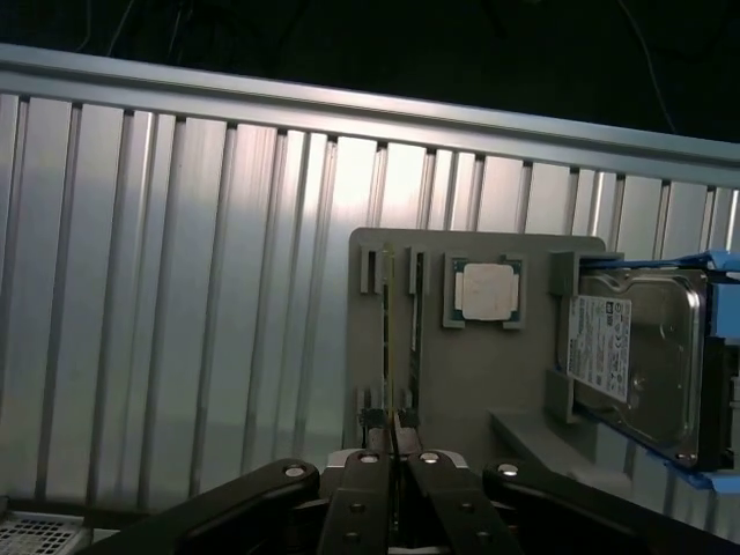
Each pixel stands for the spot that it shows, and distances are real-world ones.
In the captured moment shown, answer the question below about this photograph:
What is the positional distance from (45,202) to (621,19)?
1.415 meters

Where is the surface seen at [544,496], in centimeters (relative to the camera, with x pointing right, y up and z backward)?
(3.6, -4.3, -9.2)

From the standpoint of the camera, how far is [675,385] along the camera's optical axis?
0.757ft

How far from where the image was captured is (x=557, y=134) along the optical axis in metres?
0.369

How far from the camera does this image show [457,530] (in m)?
0.077

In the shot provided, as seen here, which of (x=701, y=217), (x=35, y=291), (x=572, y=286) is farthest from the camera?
(x=701, y=217)

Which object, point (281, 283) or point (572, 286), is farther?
point (281, 283)

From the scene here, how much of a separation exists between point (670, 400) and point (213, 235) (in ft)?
1.053

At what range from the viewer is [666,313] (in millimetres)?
239

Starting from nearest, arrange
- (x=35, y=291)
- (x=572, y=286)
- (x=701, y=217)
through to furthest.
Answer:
1. (x=572, y=286)
2. (x=35, y=291)
3. (x=701, y=217)

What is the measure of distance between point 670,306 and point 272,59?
1139 mm

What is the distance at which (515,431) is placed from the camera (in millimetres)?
320

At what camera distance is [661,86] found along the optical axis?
1.203 metres

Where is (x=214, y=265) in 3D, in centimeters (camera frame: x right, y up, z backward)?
(-12.2, 1.4, -36.0)

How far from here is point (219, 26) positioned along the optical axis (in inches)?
45.01

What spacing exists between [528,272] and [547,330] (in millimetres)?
49

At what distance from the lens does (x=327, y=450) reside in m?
0.362

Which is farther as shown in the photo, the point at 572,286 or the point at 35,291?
the point at 35,291

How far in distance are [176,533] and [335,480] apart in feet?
0.122

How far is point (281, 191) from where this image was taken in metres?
0.361

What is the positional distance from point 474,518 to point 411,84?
1.205 m

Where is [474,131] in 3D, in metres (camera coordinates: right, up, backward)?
(0.086, 0.123, -0.367)
